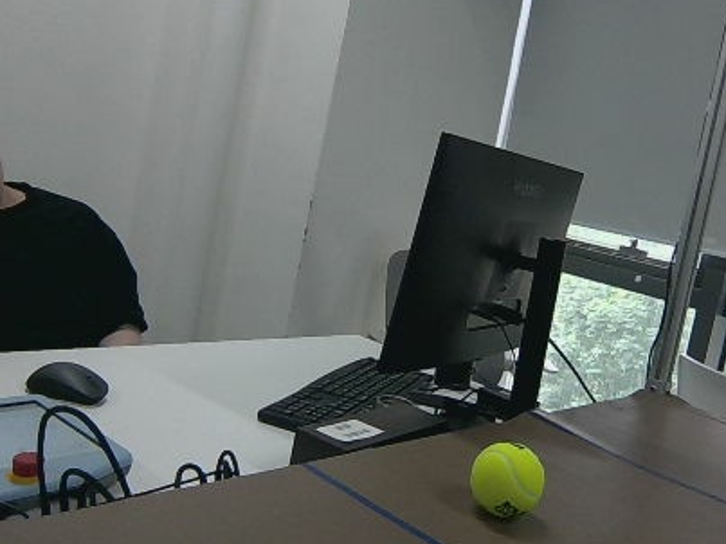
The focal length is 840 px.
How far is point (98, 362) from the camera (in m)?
1.300
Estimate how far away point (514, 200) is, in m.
1.246
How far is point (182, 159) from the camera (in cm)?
265.7
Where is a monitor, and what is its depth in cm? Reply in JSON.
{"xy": [487, 253], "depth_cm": 121.4}
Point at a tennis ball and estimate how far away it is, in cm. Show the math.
Pixel: (507, 478)
Endpoints: (507, 442), (507, 517)
Apparent size = 517 - 442 = 75 px
Actual size ≈ 6.7 cm
Depth = focal length × actual size / apparent size = 840 × 6.7 / 75 = 75.0 cm
